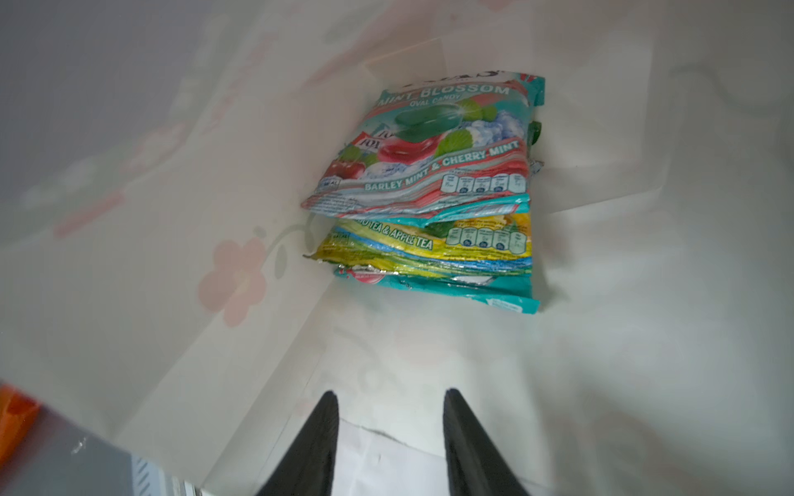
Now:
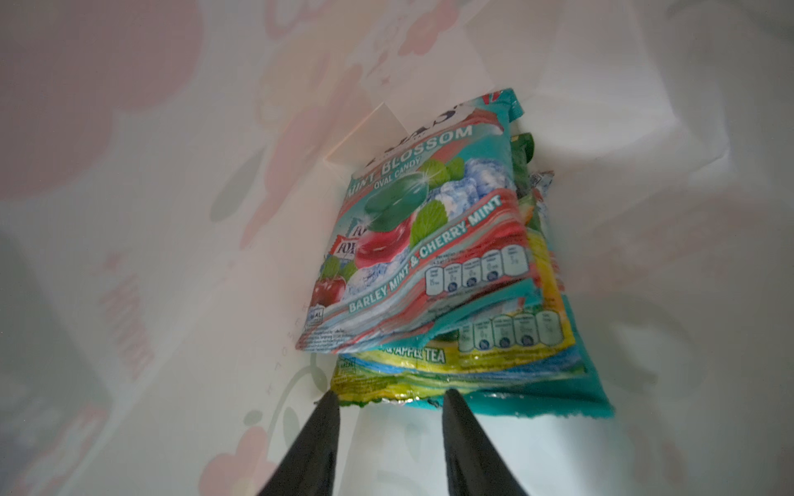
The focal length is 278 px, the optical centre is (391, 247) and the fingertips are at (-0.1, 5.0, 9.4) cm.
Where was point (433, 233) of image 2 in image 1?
[458, 151]
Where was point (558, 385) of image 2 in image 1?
[510, 280]
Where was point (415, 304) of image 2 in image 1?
[428, 196]
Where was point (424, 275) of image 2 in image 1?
[442, 178]
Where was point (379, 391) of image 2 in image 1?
[366, 260]
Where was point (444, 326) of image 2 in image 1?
[449, 214]
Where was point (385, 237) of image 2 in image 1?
[410, 146]
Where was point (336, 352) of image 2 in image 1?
[342, 217]
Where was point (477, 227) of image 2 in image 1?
[494, 157]
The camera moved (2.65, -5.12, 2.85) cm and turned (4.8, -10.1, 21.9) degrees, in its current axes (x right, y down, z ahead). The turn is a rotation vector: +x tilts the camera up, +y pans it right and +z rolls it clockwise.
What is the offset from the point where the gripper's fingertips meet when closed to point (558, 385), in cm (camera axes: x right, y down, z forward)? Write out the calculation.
Match in image 1: (510, 280)
Lens distortion: small
Without the rotation = (510, 280) rotated by (-4.8, 10.1, -21.9) degrees = (582, 246)
Shift in y = 246 - 385 = -139 px
Pixels from centre = 246 - 247 = -1 px
Depth = (focal length * move down - pixels from centre * move ahead) / shift = (278 * (-5.12) - (-1) * 2.85) / (-139) = (-1423.36 - (-2.85)) / (-139) = -1420.51 / (-139) = 10.2 cm
Right of the camera ≈ 6.2 cm
Down from the camera ≈ 4.8 cm
Offset = (right, down, depth) - fingertips = (6.2, 4.8, 10.2) - (-0.1, 5.0, 9.4) = (6.3, -0.2, 0.8) cm
Is that point where the fingertips would close? no
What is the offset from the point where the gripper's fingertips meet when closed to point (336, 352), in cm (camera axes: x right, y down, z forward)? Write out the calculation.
Match in image 1: (342, 217)
Lens distortion: small, but non-square pixels can throw off triangulation
Depth ≈ 15.1 cm
Right of the camera ≈ -3.0 cm
Down from the camera ≈ 5.4 cm
Offset = (right, down, depth) - fingertips = (-3.0, 5.4, 15.1) - (-0.1, 5.0, 9.4) = (-2.9, 0.4, 5.7) cm
Is that point where the fingertips would close? no
